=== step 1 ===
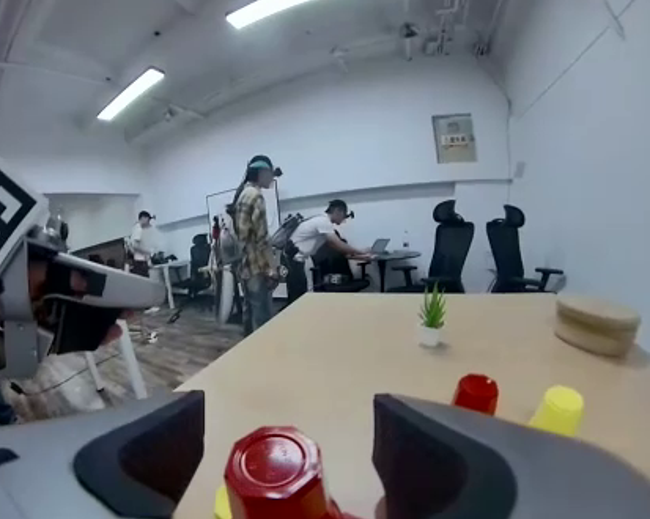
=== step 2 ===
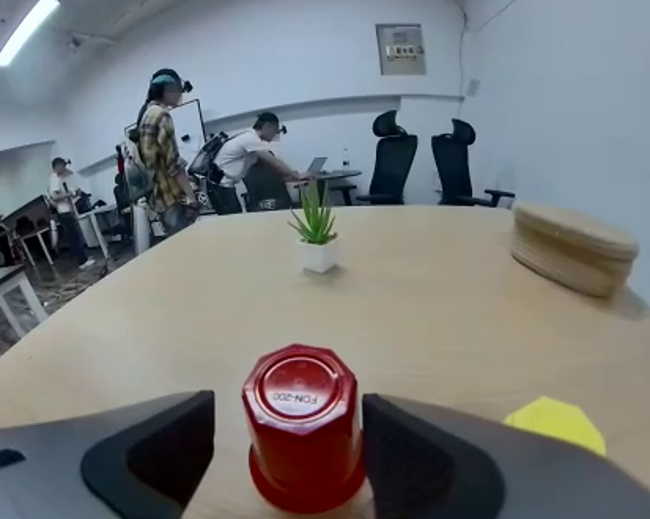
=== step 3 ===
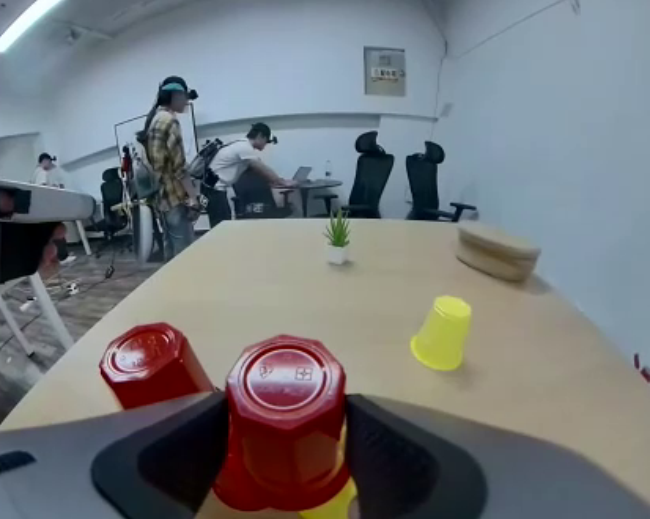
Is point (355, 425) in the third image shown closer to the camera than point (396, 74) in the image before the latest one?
Yes
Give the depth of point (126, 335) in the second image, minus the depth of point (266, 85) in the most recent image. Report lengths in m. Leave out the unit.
-2.08
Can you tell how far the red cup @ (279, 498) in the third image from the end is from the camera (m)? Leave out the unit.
0.07
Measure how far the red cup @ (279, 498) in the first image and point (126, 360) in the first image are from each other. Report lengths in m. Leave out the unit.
1.47
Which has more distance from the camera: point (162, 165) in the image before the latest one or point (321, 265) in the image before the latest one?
point (162, 165) in the image before the latest one
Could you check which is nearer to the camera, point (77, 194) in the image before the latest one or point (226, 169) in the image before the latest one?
point (226, 169) in the image before the latest one
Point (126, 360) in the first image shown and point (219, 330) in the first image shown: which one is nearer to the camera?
point (126, 360) in the first image shown
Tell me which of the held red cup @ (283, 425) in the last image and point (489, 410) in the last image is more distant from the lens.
point (489, 410) in the last image
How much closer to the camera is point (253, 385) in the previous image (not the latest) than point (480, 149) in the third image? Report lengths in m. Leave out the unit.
1.81
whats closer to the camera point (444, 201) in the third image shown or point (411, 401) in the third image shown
point (411, 401) in the third image shown
